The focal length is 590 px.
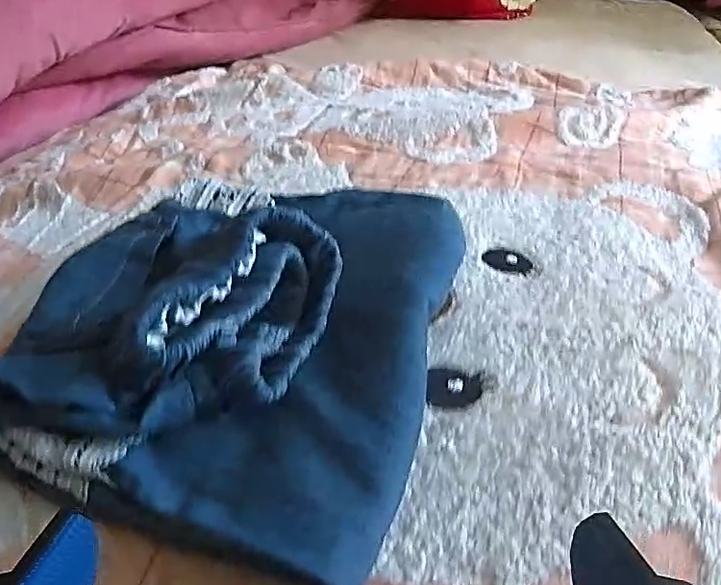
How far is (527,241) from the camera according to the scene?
0.354 metres

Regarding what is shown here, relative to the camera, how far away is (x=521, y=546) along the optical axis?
0.191 m

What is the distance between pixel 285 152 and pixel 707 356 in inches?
13.58

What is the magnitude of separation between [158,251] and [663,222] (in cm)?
32.1

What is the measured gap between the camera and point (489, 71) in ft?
2.094

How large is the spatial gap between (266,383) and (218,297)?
0.039 metres

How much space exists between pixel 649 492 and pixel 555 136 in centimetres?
34.5

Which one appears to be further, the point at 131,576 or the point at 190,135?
the point at 190,135

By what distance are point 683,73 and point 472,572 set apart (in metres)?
0.804

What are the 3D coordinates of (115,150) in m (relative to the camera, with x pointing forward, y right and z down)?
(0.519, -0.231, -0.141)

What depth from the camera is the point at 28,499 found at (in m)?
0.228

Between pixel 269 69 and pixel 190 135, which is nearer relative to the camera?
pixel 190 135

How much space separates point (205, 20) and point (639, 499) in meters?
0.849

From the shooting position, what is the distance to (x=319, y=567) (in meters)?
0.173

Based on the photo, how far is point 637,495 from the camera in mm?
200

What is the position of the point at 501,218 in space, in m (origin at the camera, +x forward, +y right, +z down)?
(0.376, 0.092, -0.049)

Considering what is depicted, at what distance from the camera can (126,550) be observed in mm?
207

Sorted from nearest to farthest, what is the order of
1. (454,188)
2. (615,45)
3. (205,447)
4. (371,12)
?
(205,447) → (454,188) → (615,45) → (371,12)

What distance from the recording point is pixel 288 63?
2.688 ft

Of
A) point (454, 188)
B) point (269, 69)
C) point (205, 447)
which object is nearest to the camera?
point (205, 447)

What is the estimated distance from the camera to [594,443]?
0.221 m

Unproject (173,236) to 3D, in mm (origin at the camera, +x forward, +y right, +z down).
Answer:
(274, -90, -28)

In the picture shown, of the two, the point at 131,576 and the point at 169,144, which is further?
the point at 169,144
